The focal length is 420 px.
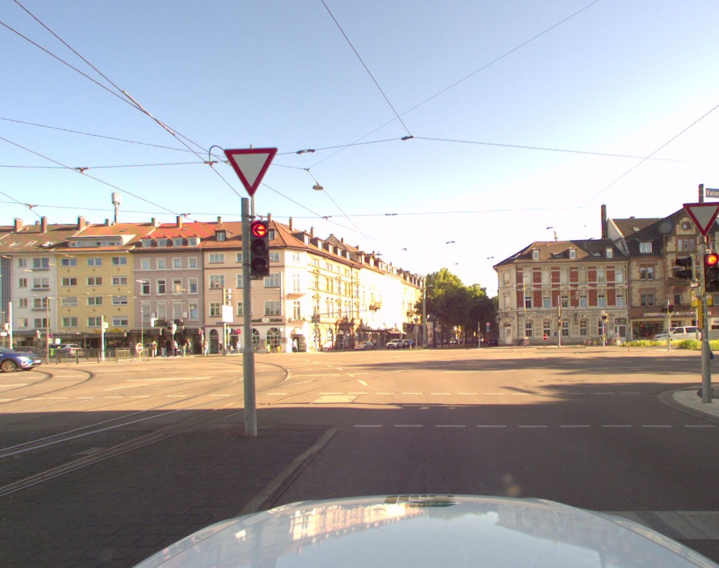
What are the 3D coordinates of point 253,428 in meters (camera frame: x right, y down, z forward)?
(-1.55, 2.16, 6.40)

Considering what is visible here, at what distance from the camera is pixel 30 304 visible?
2565 inches

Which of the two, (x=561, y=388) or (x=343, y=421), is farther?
(x=561, y=388)

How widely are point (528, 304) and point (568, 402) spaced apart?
56.0 m

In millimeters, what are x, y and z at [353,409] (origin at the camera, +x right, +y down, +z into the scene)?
(-86, 2463, 8258)

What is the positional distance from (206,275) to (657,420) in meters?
61.3

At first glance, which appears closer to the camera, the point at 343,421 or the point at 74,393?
the point at 343,421

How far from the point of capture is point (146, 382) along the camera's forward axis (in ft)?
50.5

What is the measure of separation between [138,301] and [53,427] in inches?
2381

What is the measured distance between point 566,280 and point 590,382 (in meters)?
48.1

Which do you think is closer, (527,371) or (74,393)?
(74,393)

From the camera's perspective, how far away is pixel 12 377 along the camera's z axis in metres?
21.6

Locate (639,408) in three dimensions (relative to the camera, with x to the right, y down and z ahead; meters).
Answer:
(5.66, 2.45, 7.67)

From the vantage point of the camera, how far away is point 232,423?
289 inches

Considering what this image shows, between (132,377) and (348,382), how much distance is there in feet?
32.5

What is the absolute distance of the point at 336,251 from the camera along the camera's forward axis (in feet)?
244

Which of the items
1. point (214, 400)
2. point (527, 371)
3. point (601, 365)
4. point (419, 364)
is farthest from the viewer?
point (419, 364)

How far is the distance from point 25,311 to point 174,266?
21333mm

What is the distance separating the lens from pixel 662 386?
1040 centimetres

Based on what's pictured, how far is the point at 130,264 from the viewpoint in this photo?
63846mm

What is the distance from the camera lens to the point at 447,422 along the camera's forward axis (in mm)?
6933

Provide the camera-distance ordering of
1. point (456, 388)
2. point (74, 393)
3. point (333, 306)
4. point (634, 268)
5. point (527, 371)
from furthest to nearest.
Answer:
1. point (333, 306)
2. point (634, 268)
3. point (527, 371)
4. point (74, 393)
5. point (456, 388)

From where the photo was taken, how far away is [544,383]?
11.7 metres
